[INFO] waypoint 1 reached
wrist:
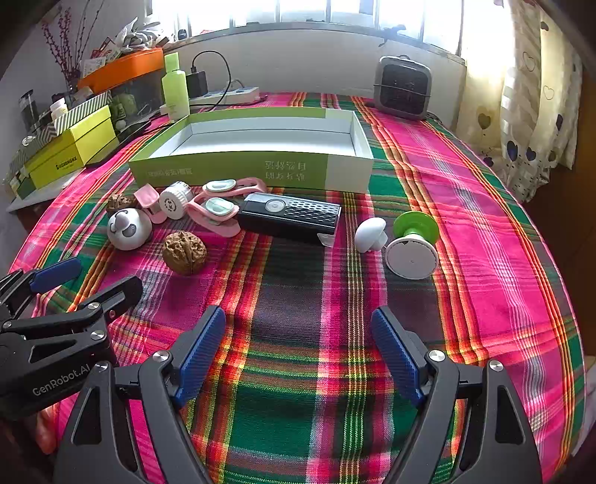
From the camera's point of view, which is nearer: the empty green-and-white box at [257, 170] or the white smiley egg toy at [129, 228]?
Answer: The white smiley egg toy
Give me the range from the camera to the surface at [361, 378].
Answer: 3.8 in
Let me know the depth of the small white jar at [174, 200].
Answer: 6.1 in
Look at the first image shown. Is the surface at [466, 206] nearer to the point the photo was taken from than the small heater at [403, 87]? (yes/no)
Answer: Yes
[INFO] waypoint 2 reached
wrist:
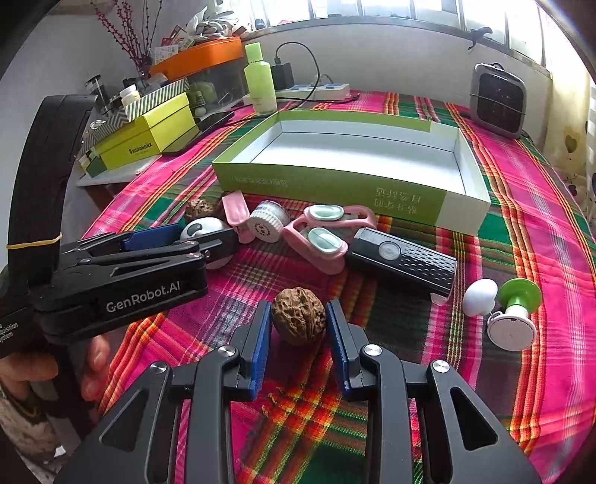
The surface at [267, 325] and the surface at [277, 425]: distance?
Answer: 2.2 in
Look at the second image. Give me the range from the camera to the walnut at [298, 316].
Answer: 4.2 in
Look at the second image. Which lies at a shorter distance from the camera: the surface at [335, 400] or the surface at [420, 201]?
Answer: The surface at [335, 400]
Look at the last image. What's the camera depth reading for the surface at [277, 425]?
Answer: 3.6 in
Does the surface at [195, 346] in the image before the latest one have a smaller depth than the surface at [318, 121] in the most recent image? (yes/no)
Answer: Yes
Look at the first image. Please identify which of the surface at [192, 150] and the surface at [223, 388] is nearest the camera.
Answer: The surface at [223, 388]
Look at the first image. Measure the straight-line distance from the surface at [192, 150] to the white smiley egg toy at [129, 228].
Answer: 6.4 in
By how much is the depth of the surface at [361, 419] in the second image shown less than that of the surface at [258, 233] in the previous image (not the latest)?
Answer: 2.9 in
